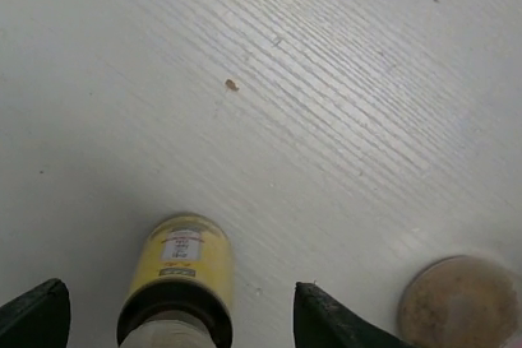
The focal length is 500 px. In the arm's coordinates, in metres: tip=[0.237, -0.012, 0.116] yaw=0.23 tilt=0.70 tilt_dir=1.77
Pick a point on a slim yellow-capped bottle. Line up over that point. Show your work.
Slim yellow-capped bottle: at (169, 346)
Going straight down, the gripper lands at: (179, 291)
Offset right in the picture ≈ -0.002 m
Offset up in the picture ≈ -0.004 m
Picture right, in the arm's axes = (cos(yaw), sin(yaw)) = (cos(0.23), sin(0.23)) = (0.974, 0.228)
Picture up, in the arm's axes = (-sin(yaw), cos(yaw)) = (-0.228, 0.974)
Move = offset right × picture right + offset up × picture up = -0.002 × (0.974, 0.228) + (-0.004) × (-0.228, 0.974) = (-0.001, -0.004) m
New position = tip + move = (0.237, -0.012) + (-0.001, -0.004) = (0.236, -0.016) m
Length of the move = √((-0.001)² + (-0.004)²) = 0.004 m
Lined up already (within 0.02 m)? 0.004 < 0.02, so yes
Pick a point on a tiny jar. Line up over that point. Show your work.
Tiny jar: at (460, 311)
Going straight down, the gripper lands at: (179, 291)
Offset right in the picture ≈ 0.123 m
Offset up in the picture ≈ -0.030 m
Picture right, in the arm's axes = (cos(yaw), sin(yaw)) = (cos(0.23), sin(0.23)) = (0.974, 0.228)
Picture up, in the arm's axes = (-sin(yaw), cos(yaw)) = (-0.228, 0.974)
Move = offset right × picture right + offset up × picture up = 0.123 × (0.974, 0.228) + (-0.030) × (-0.228, 0.974) = (0.127, -0.001) m
New position = tip + move = (0.237, -0.012) + (0.127, -0.001) = (0.364, -0.013) m
Length of the move = √(0.127² + (-0.001)²) = 0.127 m
Lined up already (within 0.02 m)? 0.127 ≥ 0.02, so no
